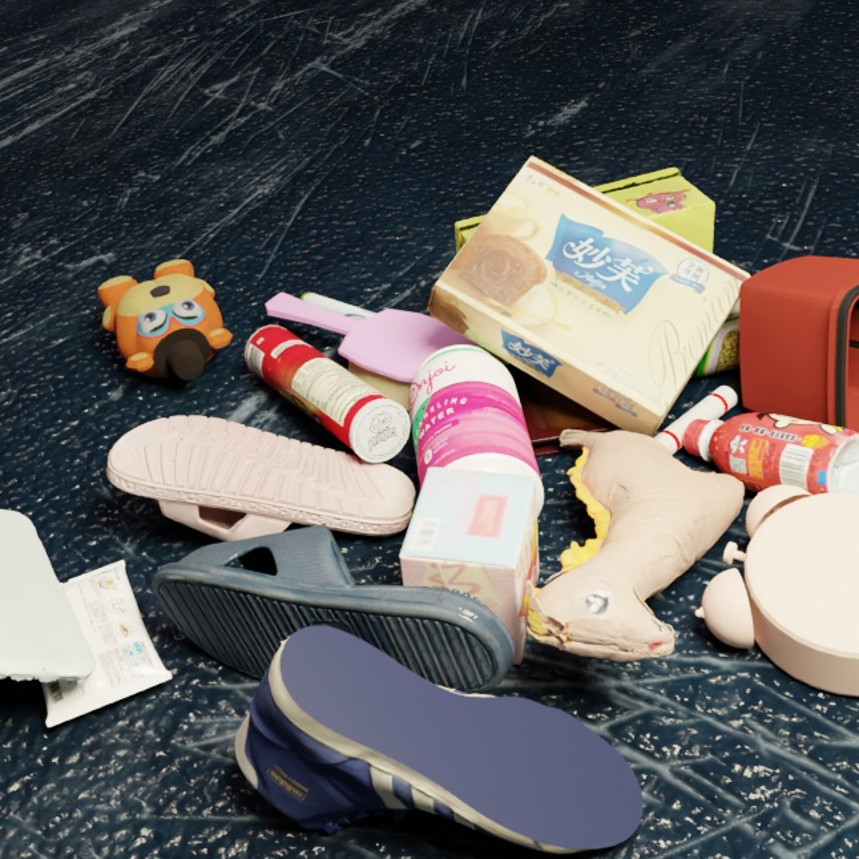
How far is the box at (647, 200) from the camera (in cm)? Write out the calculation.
Opposite edges: (458, 221), (736, 367)
True span across the line of sight ~ 28.5 cm
Span in pixels = sqrt((736 - 458)**2 + (367 - 221)**2) = 314 px
Focal length ~ 1220 px
Distance from the camera = focal length * true span / span in pixels = 1220 * 28.5 / 314 = 110.7 cm
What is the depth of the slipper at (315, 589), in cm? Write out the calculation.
Opposite edges: (153, 591), (498, 616)
True span across the line of sight ~ 22.7 cm
Span in pixels = sqrt((498 - 153)**2 + (616 - 591)**2) = 346 px
Distance from the camera = focal length * true span / span in pixels = 1220 * 22.7 / 346 = 80.0 cm
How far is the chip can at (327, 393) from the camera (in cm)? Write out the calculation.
Opposite edges: (247, 339), (406, 444)
True span across the line of sight ~ 16.2 cm
Span in pixels = sqrt((406 - 247)**2 + (444 - 339)**2) = 191 px
Distance from the camera = focal length * true span / span in pixels = 1220 * 16.2 / 191 = 103.5 cm
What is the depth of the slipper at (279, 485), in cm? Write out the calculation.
Opposite edges: (110, 448), (404, 529)
True span across the line of sight ~ 23.9 cm
Span in pixels = sqrt((404 - 110)**2 + (529 - 448)**2) = 305 px
Distance from the camera = focal length * true span / span in pixels = 1220 * 23.9 / 305 = 95.6 cm
